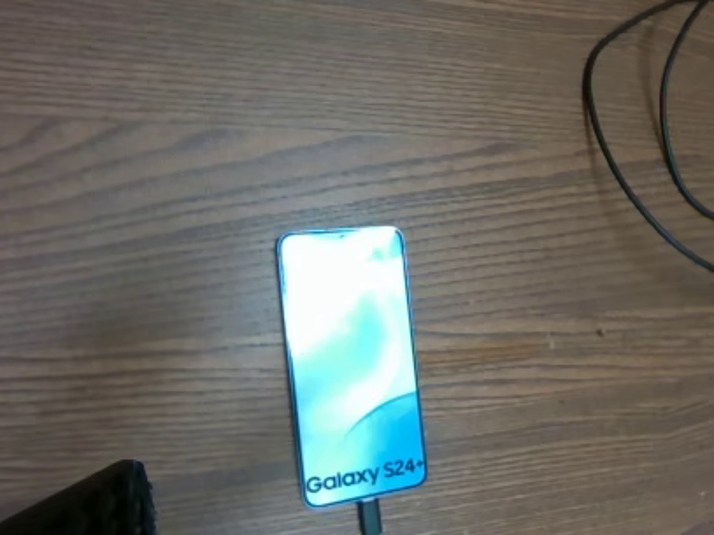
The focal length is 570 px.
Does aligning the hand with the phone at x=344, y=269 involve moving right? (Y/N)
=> N
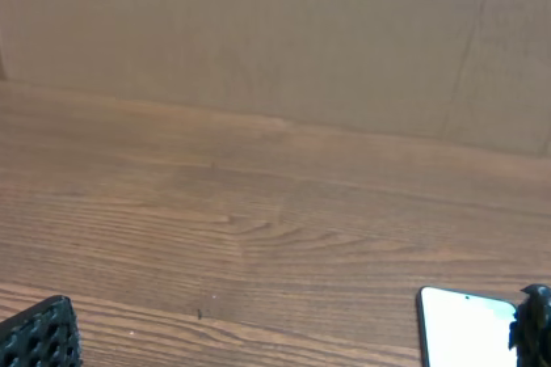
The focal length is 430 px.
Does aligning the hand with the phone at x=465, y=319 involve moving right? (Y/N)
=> Y
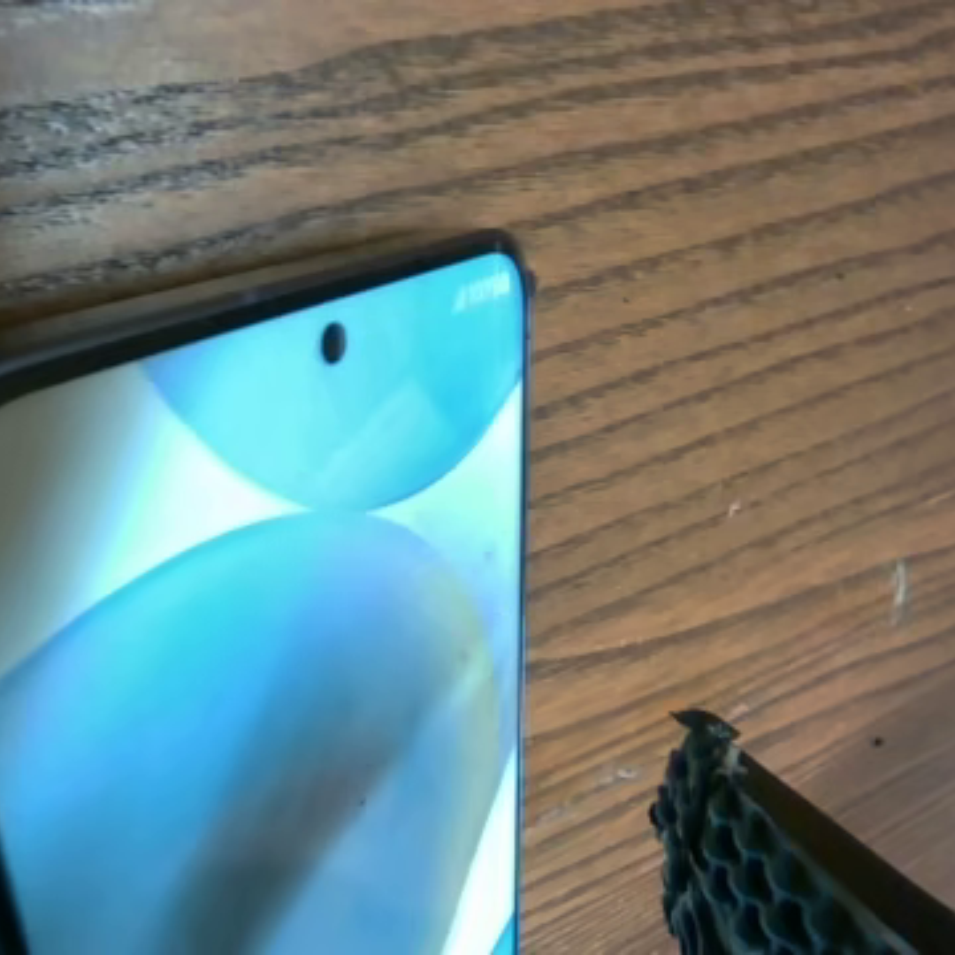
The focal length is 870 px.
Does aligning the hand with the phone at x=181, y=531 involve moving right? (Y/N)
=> N
